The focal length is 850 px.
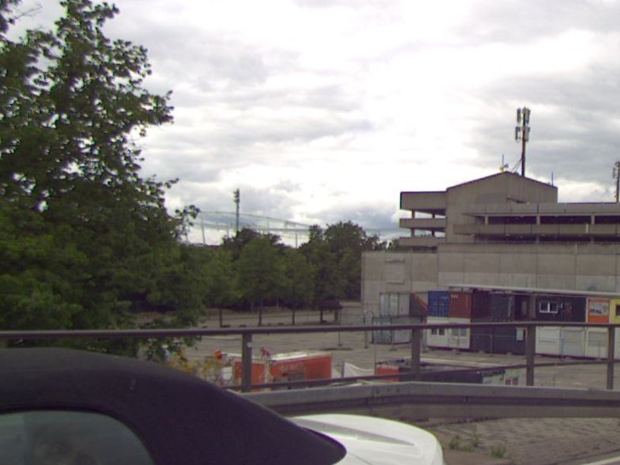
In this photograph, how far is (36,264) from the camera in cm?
1693

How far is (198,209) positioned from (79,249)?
316 centimetres

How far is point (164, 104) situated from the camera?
1907 centimetres

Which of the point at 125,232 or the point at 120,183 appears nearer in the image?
the point at 125,232

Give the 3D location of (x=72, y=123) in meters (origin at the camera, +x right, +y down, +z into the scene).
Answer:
(-4.73, -2.07, 18.19)

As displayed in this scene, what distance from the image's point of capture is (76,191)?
18.6 metres

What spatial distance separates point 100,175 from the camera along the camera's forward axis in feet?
62.5

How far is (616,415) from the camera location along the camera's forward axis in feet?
31.3

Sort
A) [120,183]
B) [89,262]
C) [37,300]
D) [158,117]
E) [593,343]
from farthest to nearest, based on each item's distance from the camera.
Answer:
[593,343]
[120,183]
[158,117]
[89,262]
[37,300]

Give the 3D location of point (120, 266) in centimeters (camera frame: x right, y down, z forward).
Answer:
(-366, 68, 1735)

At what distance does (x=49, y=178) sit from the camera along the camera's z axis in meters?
19.5

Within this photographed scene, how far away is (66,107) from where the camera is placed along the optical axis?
21049mm

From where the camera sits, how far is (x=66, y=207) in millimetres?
17907

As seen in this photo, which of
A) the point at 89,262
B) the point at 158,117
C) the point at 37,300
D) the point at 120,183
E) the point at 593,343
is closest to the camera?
the point at 37,300

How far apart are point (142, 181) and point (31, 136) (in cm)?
433

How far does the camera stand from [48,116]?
17750 millimetres

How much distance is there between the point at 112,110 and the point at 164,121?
3.52 ft

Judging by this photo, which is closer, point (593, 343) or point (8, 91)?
point (8, 91)

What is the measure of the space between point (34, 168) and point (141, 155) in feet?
7.04

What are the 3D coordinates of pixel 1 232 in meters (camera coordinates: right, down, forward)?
(-5.36, 0.04, 15.81)

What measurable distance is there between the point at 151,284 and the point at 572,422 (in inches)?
451

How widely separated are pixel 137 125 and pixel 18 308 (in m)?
7.20
